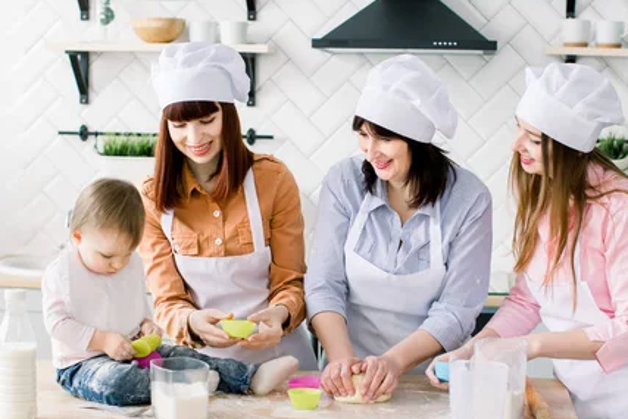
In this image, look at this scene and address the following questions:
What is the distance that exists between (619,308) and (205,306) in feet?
3.36

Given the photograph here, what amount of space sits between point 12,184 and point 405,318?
2.45 m

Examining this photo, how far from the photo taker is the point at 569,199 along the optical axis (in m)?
2.41

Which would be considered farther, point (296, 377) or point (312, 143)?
point (312, 143)

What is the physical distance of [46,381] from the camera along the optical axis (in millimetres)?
2509

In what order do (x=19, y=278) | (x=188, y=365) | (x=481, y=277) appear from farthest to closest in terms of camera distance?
(x=19, y=278), (x=481, y=277), (x=188, y=365)

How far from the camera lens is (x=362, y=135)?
8.51 ft

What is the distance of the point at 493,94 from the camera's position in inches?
175

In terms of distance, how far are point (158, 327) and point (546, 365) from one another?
6.28 feet

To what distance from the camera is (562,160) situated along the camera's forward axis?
2426mm

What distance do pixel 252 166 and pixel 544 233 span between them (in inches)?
29.5

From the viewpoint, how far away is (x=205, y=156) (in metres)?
2.63

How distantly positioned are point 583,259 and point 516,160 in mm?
270

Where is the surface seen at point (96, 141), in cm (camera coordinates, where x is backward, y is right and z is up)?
(-459, -89, 28)

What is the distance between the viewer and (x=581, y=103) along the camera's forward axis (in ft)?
7.89

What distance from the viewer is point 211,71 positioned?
263 cm

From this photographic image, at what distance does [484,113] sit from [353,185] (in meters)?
1.86

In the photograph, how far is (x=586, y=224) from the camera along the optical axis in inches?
94.4

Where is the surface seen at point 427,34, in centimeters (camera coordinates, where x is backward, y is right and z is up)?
(-414, 41, 64)

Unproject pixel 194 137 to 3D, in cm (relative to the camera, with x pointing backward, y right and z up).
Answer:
(-261, -28, 17)

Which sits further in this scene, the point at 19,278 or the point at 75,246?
the point at 19,278

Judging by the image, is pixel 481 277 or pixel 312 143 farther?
pixel 312 143

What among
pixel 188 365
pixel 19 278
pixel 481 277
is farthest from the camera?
pixel 19 278
